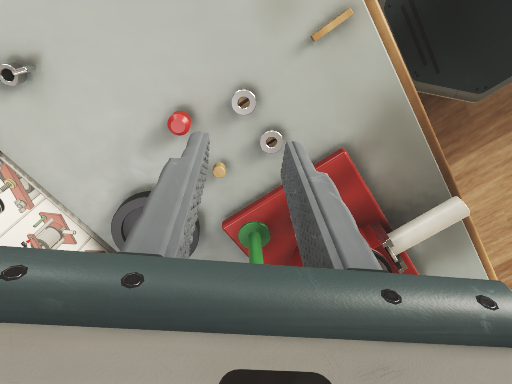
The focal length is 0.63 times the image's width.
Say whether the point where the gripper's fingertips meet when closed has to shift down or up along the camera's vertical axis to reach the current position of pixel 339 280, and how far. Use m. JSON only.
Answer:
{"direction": "down", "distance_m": 0.045}

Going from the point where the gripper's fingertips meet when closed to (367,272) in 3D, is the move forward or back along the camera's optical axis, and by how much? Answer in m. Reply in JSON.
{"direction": "back", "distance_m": 0.124}

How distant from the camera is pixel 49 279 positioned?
0.07m

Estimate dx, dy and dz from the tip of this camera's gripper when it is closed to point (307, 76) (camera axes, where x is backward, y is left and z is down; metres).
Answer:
(-0.114, -0.057, -0.090)

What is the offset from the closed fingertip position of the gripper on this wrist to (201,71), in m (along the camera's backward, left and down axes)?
(-0.108, 0.046, -0.092)

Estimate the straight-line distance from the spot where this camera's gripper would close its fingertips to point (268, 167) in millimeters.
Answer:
160

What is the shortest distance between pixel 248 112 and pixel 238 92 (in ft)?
0.07

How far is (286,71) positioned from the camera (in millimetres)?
318

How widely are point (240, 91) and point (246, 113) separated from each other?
22 mm

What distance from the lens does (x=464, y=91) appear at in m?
0.91

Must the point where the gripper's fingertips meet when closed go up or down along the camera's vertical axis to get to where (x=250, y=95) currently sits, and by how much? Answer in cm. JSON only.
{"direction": "up", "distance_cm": 7.0}

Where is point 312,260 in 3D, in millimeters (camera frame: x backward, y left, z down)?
(-121, -21, 25)

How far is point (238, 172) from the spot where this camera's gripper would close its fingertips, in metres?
0.16

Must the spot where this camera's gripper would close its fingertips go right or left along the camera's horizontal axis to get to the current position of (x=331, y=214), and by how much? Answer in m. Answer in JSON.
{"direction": "right", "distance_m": 0.036}

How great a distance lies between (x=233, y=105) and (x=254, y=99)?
2.1 centimetres

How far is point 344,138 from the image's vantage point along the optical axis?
353 millimetres

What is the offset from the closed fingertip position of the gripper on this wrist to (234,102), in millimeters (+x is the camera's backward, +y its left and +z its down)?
(-113, 15, -64)

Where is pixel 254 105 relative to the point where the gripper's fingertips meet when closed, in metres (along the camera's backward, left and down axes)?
(-0.115, -0.005, -0.062)

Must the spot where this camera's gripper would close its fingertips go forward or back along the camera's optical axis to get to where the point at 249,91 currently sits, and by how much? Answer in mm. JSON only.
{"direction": "forward", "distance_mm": 109}

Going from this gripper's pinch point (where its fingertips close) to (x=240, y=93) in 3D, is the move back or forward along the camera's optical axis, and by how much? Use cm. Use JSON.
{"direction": "forward", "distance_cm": 10.9}
